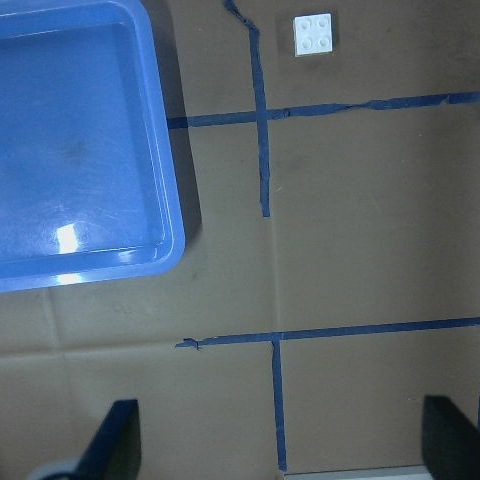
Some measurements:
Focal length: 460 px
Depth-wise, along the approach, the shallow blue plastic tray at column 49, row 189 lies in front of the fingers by 32 cm.
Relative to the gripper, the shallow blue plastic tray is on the left.
